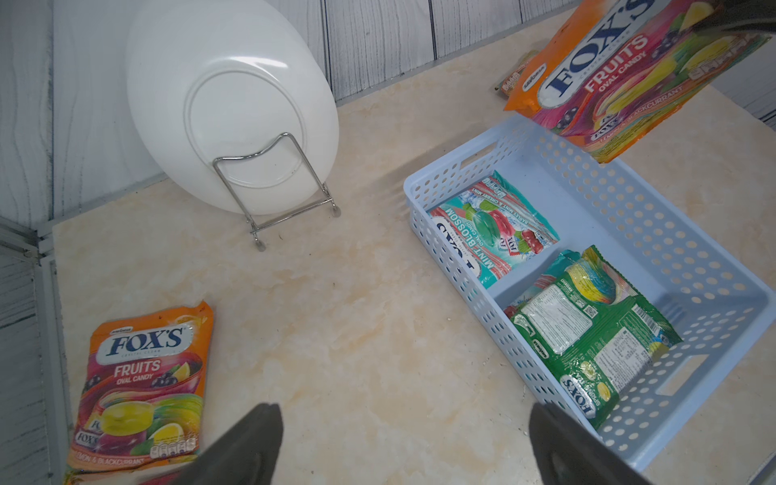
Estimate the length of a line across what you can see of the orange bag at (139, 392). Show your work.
Actual span ~ 12.4 cm
Opposite edges: (84, 386), (202, 399)
Span in the image = sqrt((202 - 84)**2 + (399 - 386)**2) = 119 px
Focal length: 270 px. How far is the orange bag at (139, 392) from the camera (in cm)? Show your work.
Distance = focal length * actual span / span in the image = 270 * 12.4 / 119 = 28.1 cm
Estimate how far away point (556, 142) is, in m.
0.389
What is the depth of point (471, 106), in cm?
48.0
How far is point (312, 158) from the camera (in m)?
0.329
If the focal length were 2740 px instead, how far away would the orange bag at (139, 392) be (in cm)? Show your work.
Distance = focal length * actual span / span in the image = 2740 * 12.4 / 119 = 285.5 cm
